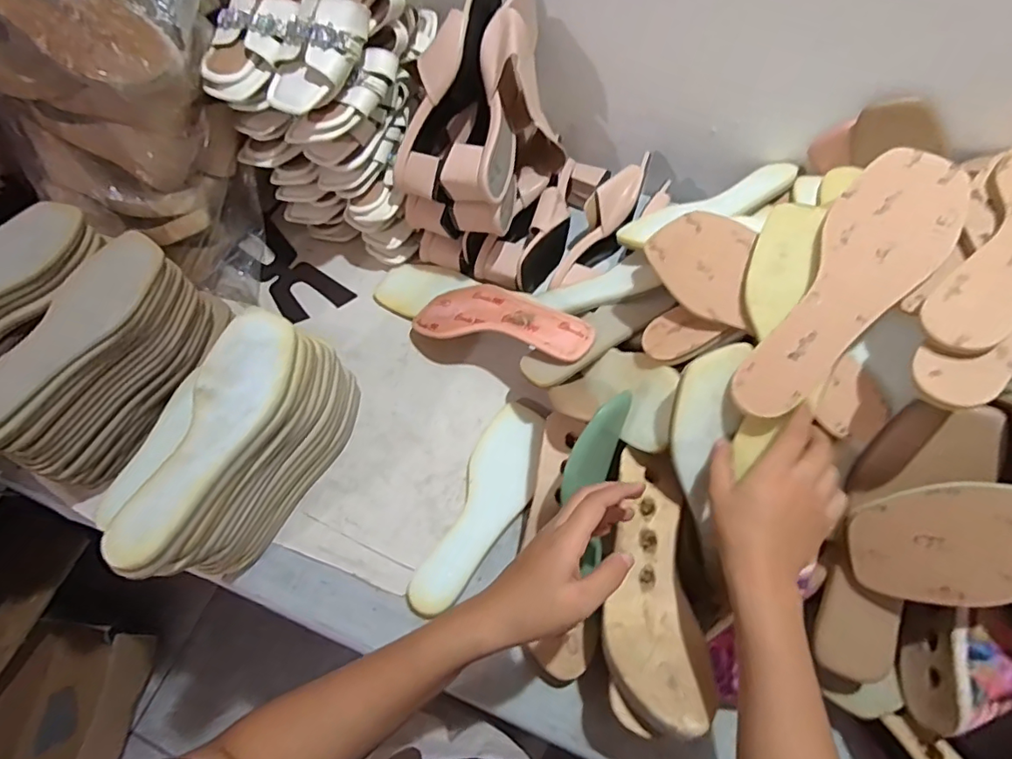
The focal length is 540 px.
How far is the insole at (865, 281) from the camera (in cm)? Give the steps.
Endpoints: (733, 400), (963, 170)
Actual size ≈ 25.4 cm
Apparent size = √((963 - 733)² + (400 - 170)²) = 325 px
Depth = focal length · actual size / apparent size = 540 · 25.4 / 325 = 42.2 cm
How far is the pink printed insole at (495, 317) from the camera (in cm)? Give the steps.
Endpoints: (421, 309), (594, 340)
Actual size ≈ 20.6 cm
Apparent size = √((594 - 421)² + (340 - 309)²) = 176 px
Depth = focal length · actual size / apparent size = 540 · 20.6 / 176 = 63.2 cm
